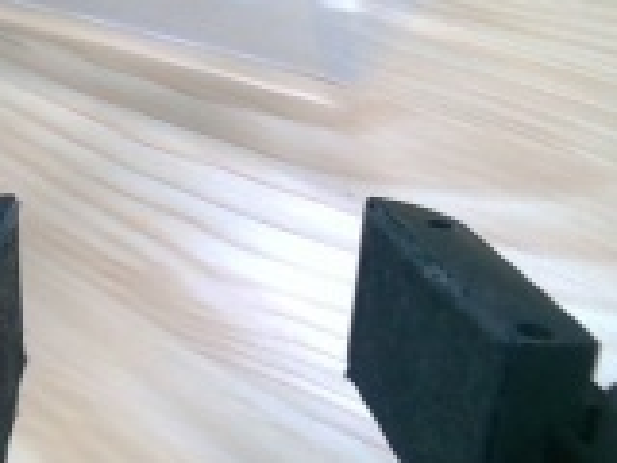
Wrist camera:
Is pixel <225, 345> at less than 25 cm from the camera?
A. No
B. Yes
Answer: B.
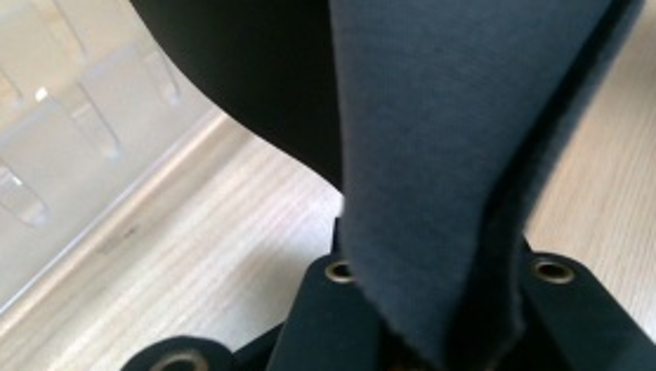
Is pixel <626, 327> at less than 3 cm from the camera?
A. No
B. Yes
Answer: A.
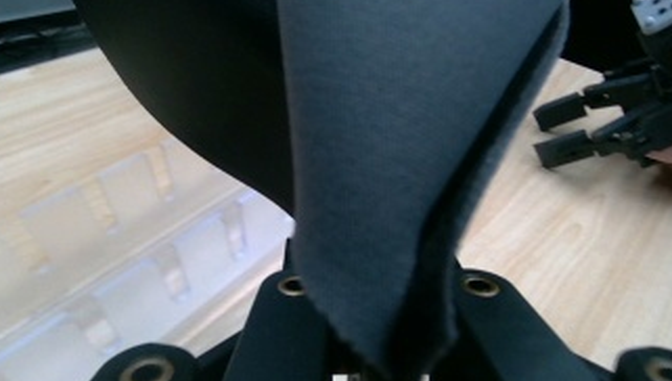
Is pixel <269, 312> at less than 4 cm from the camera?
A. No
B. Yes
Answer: A.
